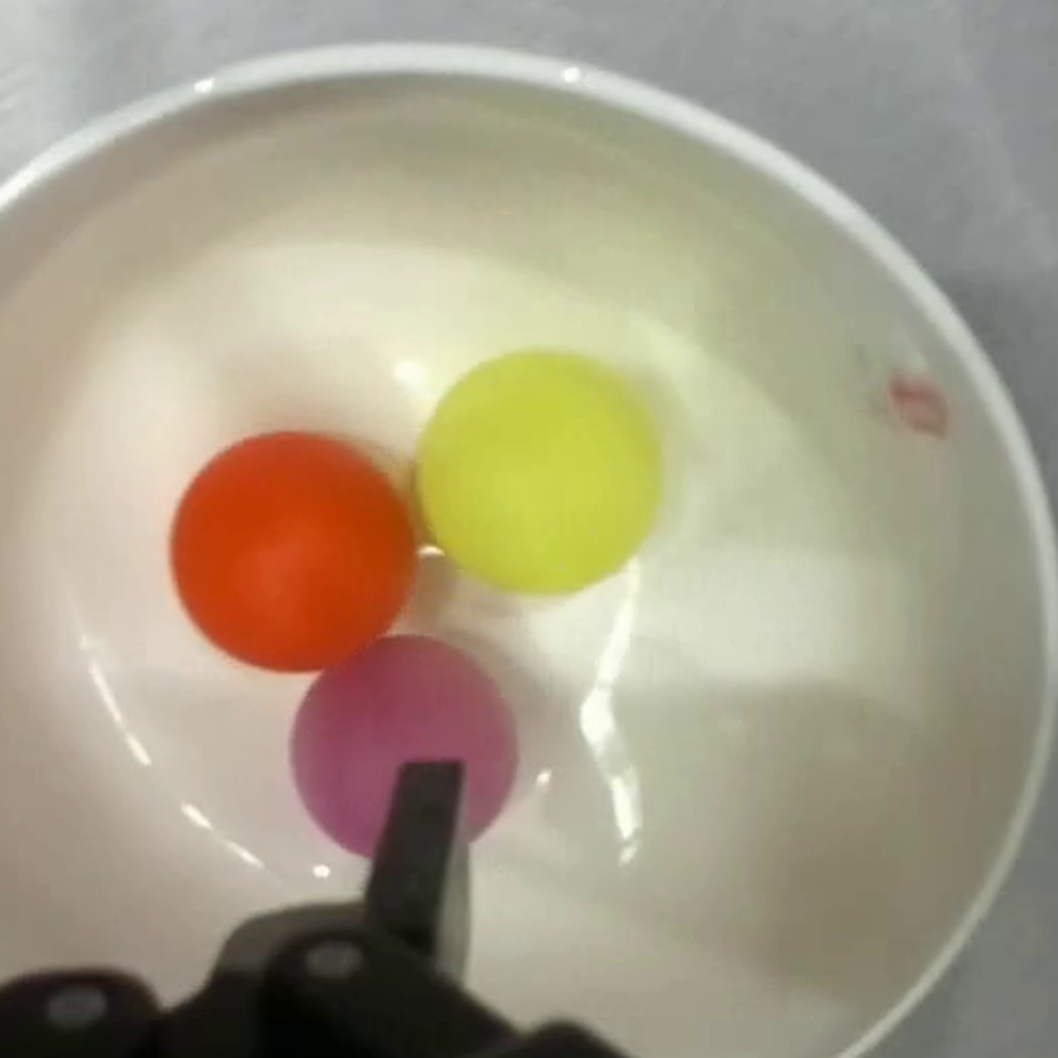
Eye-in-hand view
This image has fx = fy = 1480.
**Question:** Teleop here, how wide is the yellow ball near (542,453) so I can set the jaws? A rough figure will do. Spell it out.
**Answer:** four centimetres

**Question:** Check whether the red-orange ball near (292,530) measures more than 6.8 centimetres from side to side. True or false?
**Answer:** false

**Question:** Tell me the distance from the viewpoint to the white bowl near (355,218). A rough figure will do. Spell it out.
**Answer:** twenty-three centimetres

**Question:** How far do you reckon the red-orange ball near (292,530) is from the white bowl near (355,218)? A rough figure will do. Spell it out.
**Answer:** five centimetres

